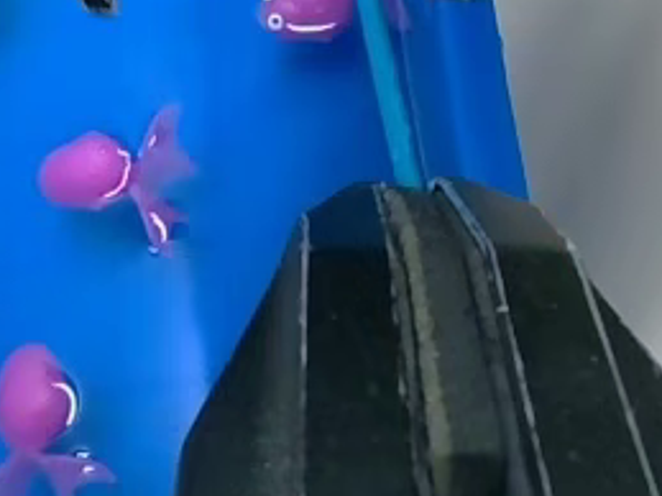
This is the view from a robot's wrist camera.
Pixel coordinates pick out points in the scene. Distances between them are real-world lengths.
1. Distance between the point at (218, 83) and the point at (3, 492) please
96 mm
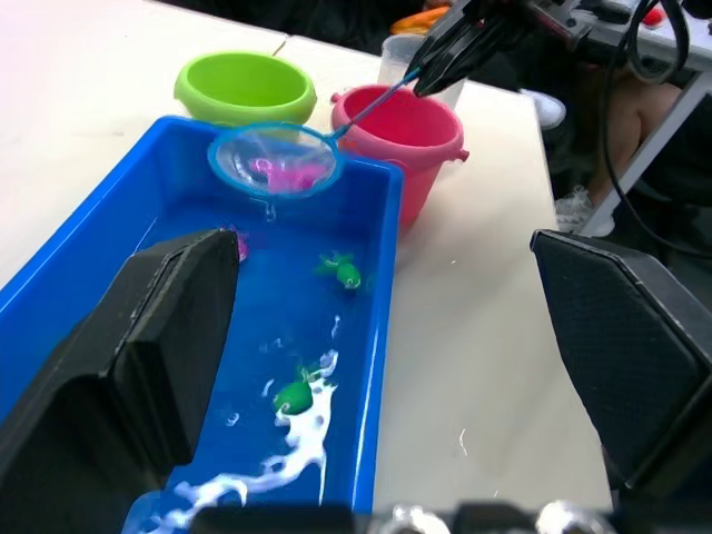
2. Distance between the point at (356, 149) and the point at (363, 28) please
707 mm
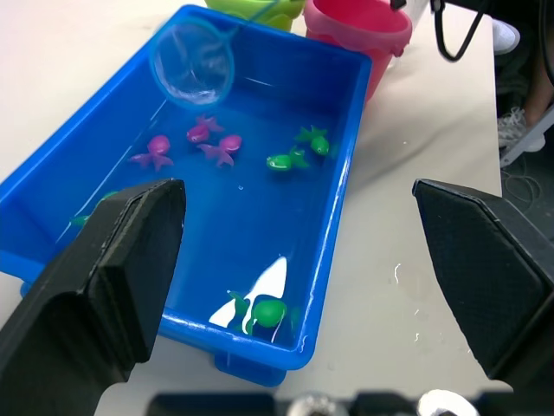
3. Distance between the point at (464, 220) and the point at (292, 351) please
115 mm
